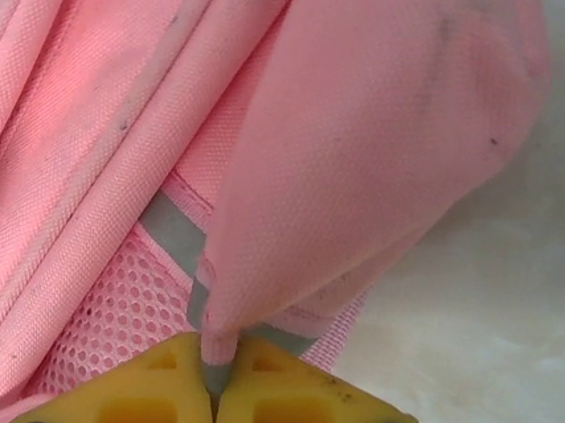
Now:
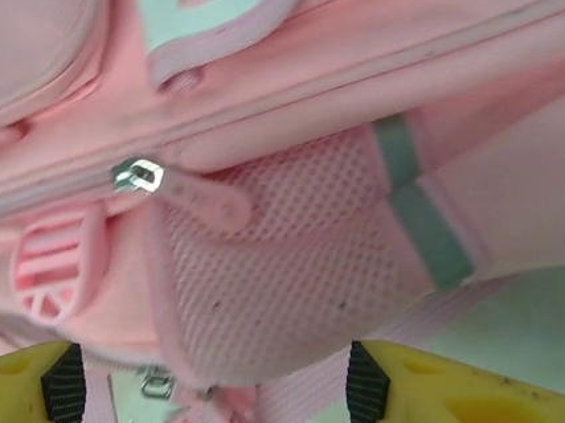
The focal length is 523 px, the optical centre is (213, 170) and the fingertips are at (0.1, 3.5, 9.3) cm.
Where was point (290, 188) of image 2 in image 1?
[100, 351]
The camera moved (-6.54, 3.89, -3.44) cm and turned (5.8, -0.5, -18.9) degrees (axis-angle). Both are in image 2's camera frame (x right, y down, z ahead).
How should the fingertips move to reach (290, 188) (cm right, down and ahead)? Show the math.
In image 1: (100, 351)
Lens distortion: small
Without the rotation = (100, 351) rotated by (-5.8, 0.5, 18.9) degrees = (37, 363)
Shift in x = 37 - 290 = -253 px
Pixels from centre = 37 - 213 = -176 px
Depth = (focal length * move right - pixels from centre * move ahead) / shift = (523 * (-6.54) - (-176) * (-3.44)) / (-253) = (-3420.42 - 605.44) / (-253) = -4025.86 / (-253) = 15.9 cm
Right of the camera = (x - centre x) * depth / focal length = (290 - 213) * 15.9 / 523 = 2.3 cm
Down from the camera = (y - centre y) * depth / focal length = (188 - 170) * 15.9 / 523 = 0.5 cm
Offset = (right, down, depth) - fingertips = (2.3, 0.5, 15.9) - (0.1, 3.5, 9.3) = (2.2, -3.0, 6.6) cm
Between the fingers? no
